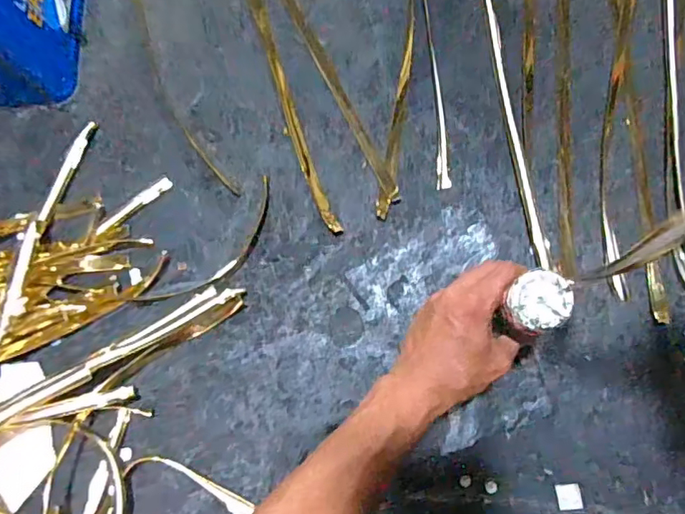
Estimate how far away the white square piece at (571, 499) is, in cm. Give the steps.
Edge pixels: (556, 497), (582, 497)
Real size ~ 2.6 cm
Size in pixels = 582 - 556 = 26 px
Focal length ~ 520 px
Depth = focal length * real size / size in pixels = 520 * 2.6 / 26 = 52.0 cm
